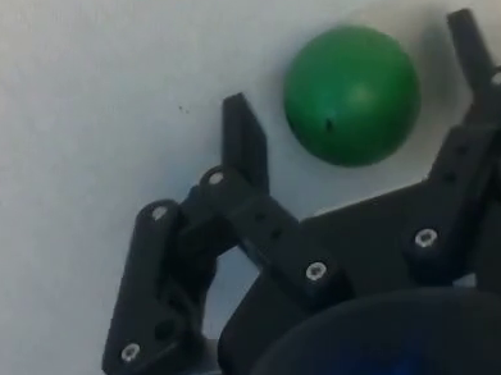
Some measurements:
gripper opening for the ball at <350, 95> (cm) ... 4.2
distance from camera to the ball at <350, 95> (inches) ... 9.0
